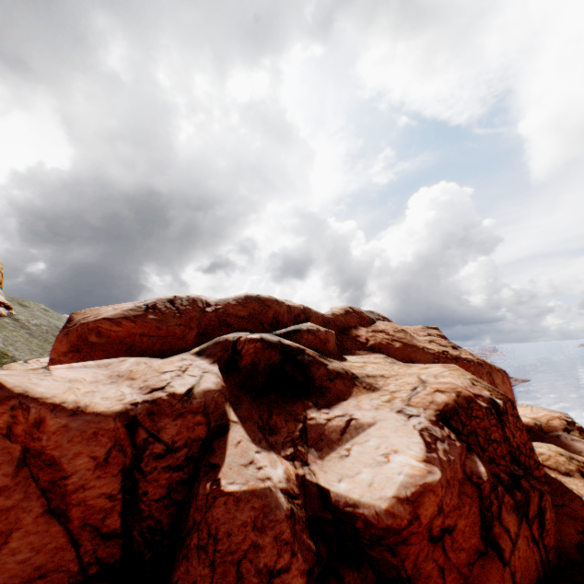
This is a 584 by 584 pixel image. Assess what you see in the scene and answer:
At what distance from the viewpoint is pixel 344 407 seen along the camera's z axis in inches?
686

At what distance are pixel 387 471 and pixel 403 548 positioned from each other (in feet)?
8.01

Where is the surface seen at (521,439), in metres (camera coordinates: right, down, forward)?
(13.81, 8.97, 17.65)

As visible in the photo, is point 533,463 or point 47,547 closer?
point 47,547

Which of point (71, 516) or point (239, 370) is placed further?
point (239, 370)

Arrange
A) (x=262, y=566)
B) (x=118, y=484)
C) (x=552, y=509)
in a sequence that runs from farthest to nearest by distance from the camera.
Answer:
(x=552, y=509) → (x=118, y=484) → (x=262, y=566)

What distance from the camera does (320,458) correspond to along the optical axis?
1462 centimetres

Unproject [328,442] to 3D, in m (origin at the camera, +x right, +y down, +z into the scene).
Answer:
(1.89, 7.88, 15.23)

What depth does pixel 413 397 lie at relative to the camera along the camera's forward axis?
17.9 metres

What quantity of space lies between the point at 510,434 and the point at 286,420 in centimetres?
1327

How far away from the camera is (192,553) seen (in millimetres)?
10718

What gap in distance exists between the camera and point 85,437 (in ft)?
39.8

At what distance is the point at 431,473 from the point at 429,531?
1908 millimetres

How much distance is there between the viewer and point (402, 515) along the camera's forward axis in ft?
34.8

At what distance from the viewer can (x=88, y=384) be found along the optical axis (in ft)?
48.3

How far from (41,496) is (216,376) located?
854 centimetres

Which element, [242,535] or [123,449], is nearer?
[242,535]

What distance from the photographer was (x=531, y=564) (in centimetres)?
1301

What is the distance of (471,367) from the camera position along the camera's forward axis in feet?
98.6

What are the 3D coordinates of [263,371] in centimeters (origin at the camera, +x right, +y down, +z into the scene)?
(-187, 542, 1966)

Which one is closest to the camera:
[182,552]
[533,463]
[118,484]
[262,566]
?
[262,566]

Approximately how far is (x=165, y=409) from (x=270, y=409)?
5650 millimetres

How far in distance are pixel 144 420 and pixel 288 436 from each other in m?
7.01
